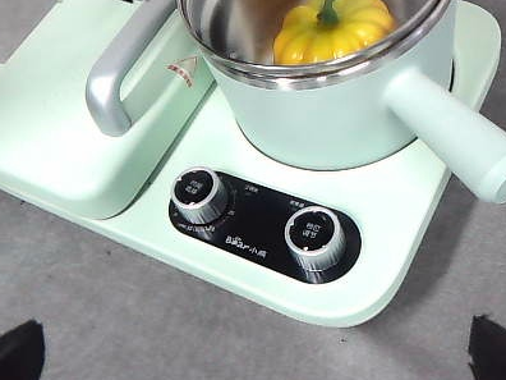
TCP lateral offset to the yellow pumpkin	0.05 metres to the right
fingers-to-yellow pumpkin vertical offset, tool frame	0.05 metres up
